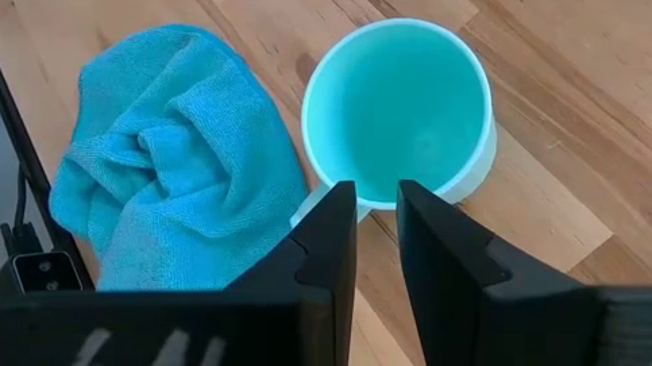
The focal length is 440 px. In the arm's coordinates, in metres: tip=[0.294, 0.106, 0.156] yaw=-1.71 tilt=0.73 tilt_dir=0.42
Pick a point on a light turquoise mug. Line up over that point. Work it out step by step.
Light turquoise mug: at (398, 123)
Spot straight below the gripper: (478, 217)
Error right in the image ≈ -0.043 m
Error up in the image ≈ 0.059 m
Image right, in the arm's axes = (cos(yaw), sin(yaw)) = (cos(-1.71), sin(-1.71)) = (-0.139, -0.990)
Image up, in the arm's axes = (-sin(yaw), cos(yaw)) = (0.990, -0.139)
Move = error right * image right + error up * image up = -0.043 * (-0.139, -0.990) + 0.059 * (0.990, -0.139) = (0.064, 0.034) m
Target = tip + move = (0.294, 0.106) + (0.064, 0.034) = (0.358, 0.140) m
Length of the move = sqrt(0.064^2 + 0.034^2) = 0.072 m
Already lined up (within 0.02 m)? 0.072 >= 0.02, so no
